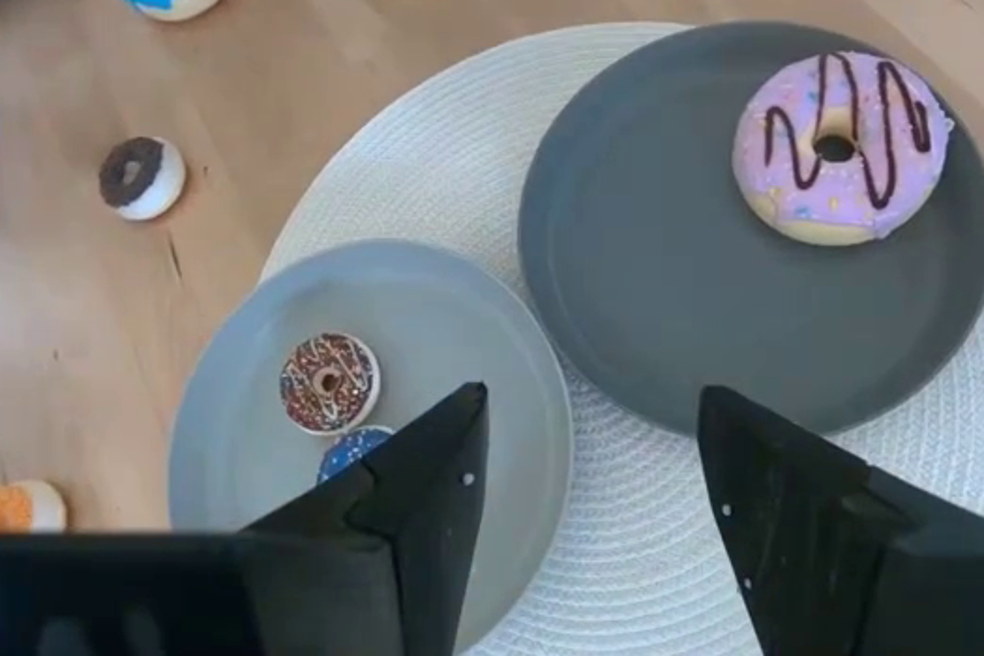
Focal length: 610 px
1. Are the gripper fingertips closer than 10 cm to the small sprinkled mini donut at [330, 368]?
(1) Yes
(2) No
(2) No
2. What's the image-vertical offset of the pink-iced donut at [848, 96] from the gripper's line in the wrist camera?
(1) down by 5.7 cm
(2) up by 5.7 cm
(2) up by 5.7 cm
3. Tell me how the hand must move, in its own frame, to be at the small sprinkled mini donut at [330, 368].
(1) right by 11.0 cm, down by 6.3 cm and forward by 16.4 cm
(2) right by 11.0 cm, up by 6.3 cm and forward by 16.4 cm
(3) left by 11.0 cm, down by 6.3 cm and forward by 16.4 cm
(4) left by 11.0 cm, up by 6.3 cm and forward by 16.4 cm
(3) left by 11.0 cm, down by 6.3 cm and forward by 16.4 cm
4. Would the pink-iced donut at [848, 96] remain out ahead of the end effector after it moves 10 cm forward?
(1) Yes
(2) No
(1) Yes
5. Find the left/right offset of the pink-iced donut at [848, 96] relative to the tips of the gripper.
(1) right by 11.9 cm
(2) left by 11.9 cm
(1) right by 11.9 cm
